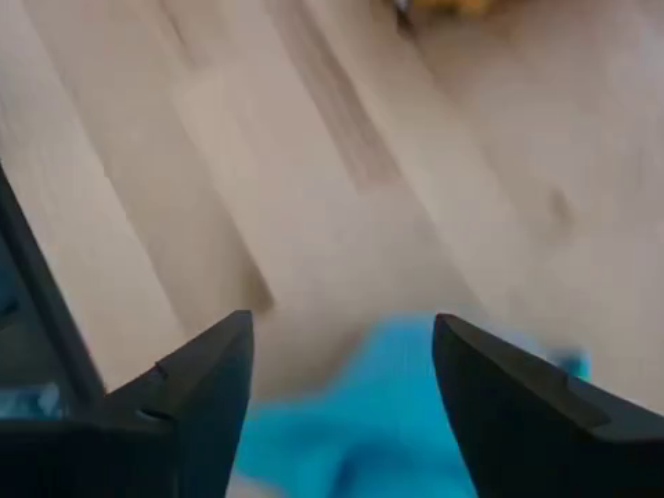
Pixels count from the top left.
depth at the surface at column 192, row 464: 63 millimetres
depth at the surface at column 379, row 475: 210 millimetres
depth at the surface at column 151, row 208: 224 millimetres
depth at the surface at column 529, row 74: 267 millimetres
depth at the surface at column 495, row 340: 92 millimetres
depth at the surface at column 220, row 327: 92 millimetres
